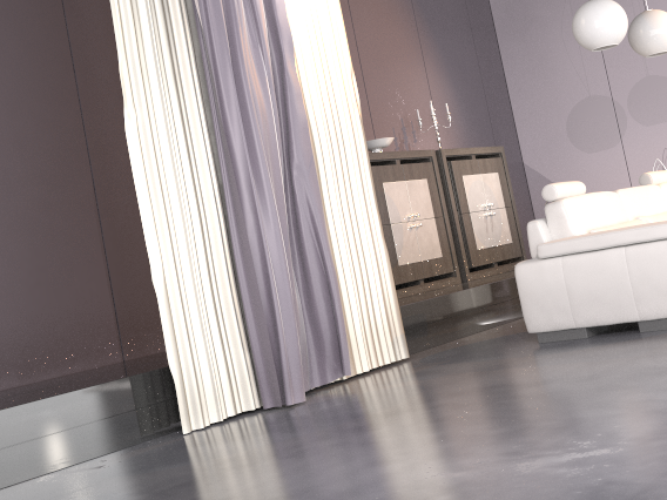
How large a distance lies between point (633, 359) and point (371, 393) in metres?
1.18

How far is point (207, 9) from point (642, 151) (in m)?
5.76

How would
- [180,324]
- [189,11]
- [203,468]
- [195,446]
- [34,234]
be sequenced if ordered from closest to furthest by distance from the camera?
1. [203,468]
2. [195,446]
3. [180,324]
4. [189,11]
5. [34,234]

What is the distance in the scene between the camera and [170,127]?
4.90 m

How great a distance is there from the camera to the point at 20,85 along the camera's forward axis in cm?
565

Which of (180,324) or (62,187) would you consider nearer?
(180,324)

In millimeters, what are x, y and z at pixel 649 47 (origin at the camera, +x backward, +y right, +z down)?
(-6632, 1982, -1277)

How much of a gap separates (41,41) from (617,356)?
3.53 meters

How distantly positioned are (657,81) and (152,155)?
6.13 m

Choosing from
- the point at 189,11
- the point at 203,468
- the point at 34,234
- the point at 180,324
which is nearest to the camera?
the point at 203,468

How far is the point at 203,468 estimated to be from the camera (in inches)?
147

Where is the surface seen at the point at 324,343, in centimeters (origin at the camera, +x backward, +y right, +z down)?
(-541, -5, 48)

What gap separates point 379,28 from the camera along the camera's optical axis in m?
8.70

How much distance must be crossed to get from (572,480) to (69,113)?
411 centimetres

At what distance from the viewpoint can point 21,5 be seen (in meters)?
5.74

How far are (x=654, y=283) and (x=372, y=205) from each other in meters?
1.64

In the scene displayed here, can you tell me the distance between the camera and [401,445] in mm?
3515

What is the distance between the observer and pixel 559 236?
5938mm

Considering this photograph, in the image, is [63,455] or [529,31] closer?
[63,455]

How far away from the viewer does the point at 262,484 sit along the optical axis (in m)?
3.27

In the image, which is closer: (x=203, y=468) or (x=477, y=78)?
(x=203, y=468)

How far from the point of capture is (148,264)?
20.4 ft

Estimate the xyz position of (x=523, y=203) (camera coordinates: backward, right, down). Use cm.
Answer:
(-1022, 183, -46)
